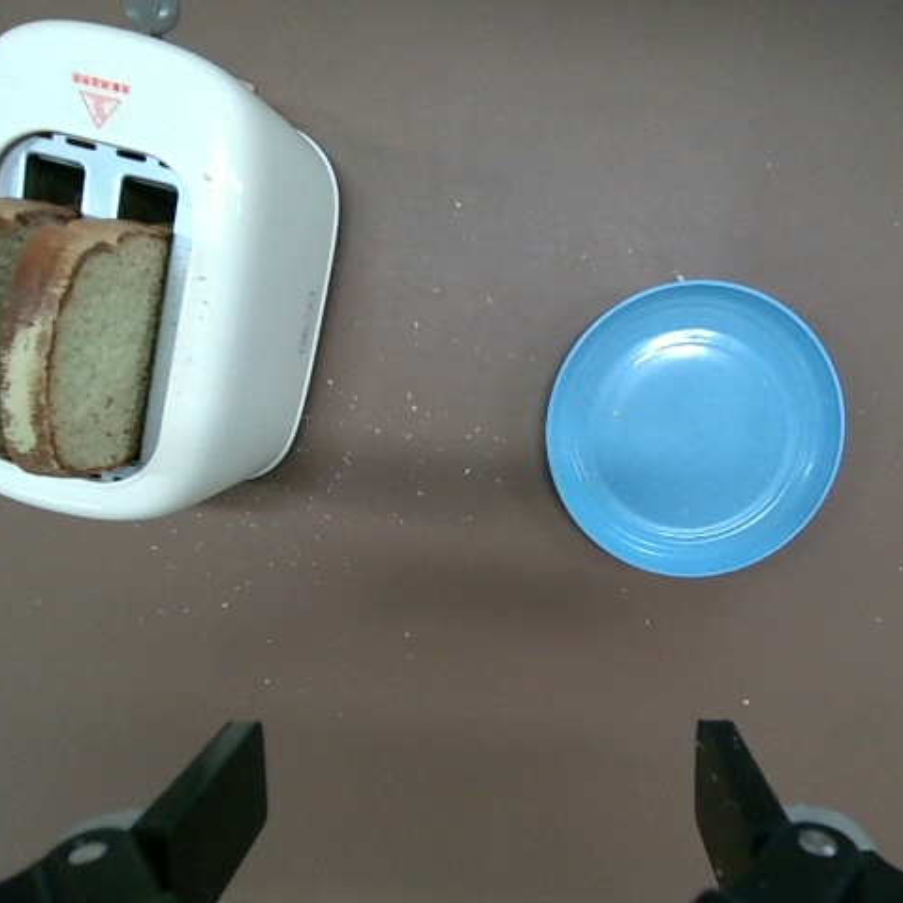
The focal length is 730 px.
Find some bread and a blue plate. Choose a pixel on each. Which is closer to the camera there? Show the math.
Bread: pixel (81, 315), depth ≈ 27.5 cm
Blue plate: pixel (697, 409), depth ≈ 49.6 cm
Comparison: 27.5 < 49.6
Closer: bread
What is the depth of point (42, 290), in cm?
25.6
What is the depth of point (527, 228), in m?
0.48
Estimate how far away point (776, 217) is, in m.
0.48
